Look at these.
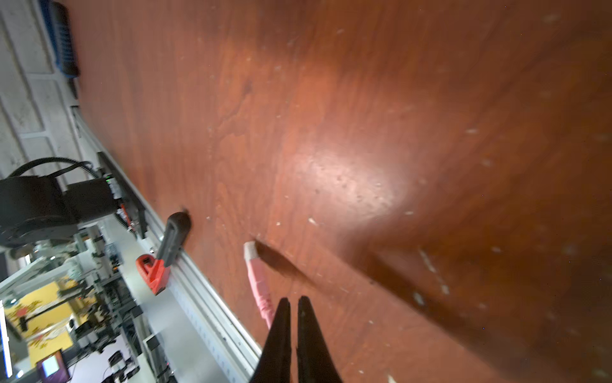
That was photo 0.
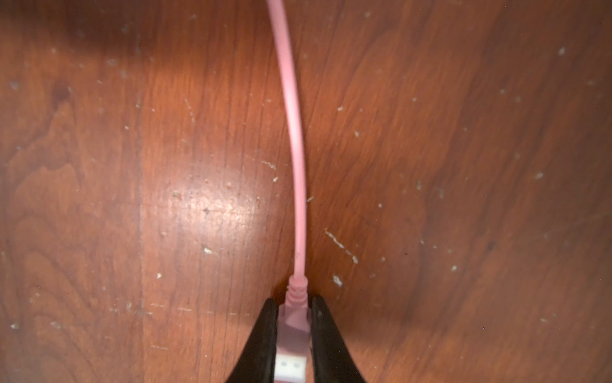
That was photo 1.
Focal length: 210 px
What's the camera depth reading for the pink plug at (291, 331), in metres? 0.083
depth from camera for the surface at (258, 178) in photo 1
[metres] 0.083
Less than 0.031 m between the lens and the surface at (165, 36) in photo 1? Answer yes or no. No
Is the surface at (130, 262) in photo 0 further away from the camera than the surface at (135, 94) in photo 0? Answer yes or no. Yes
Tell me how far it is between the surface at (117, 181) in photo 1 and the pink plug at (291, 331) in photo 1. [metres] 0.090
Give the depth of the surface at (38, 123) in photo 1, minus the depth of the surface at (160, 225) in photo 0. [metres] -0.224
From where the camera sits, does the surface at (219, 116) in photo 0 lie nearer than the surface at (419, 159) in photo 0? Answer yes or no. No
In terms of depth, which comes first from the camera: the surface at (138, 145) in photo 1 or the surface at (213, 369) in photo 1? surface at (138, 145) in photo 1
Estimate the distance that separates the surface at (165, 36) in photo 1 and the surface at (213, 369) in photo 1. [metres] 0.142
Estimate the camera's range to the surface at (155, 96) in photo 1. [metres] 0.078
